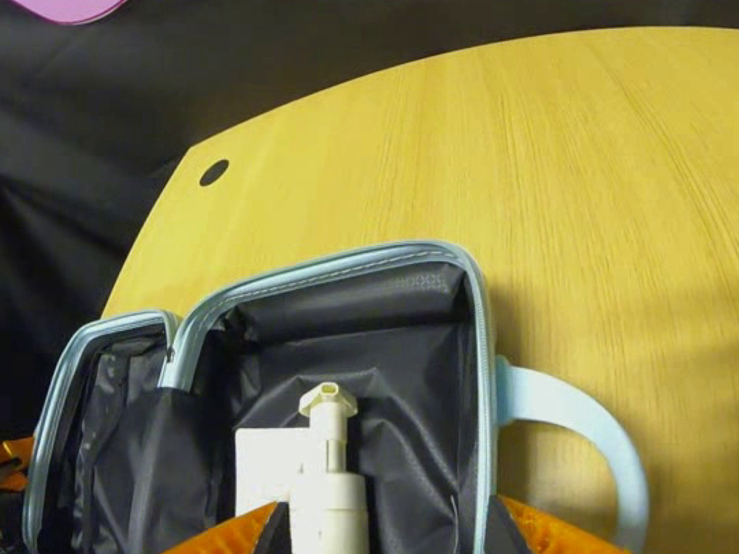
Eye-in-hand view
Roughly how far is the white box at pixel (263, 472) from the spot at pixel (522, 311) in the actual scene, in millimeters? No need to be exact. Just the number.

215

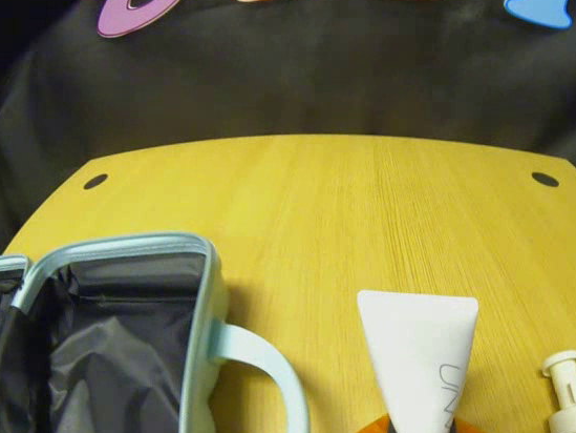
Roughly how far is the wooden table at pixel (391, 215) from the white tube at pixel (420, 363) in the actual scene, in millimeters? No need to be exact. Just the number.

303

